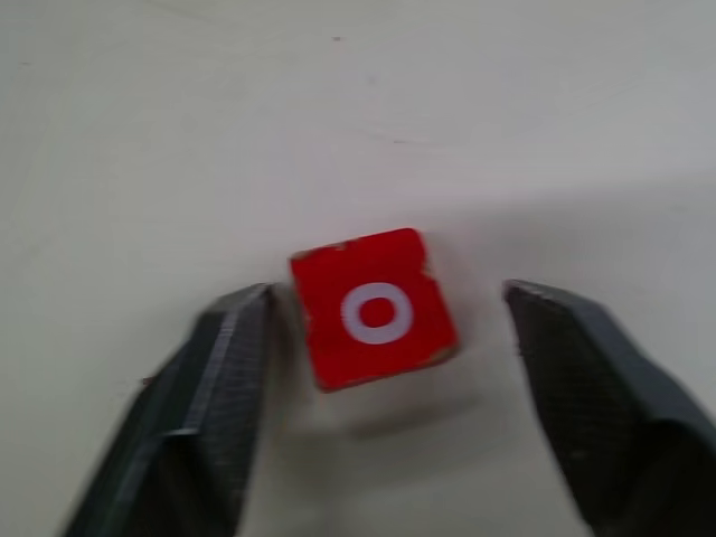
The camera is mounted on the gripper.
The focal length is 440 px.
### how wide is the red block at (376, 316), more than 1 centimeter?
Yep.

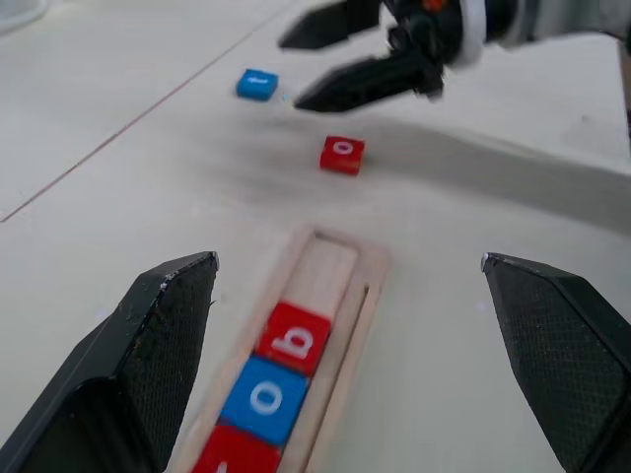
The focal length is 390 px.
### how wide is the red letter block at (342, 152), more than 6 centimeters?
Nope.

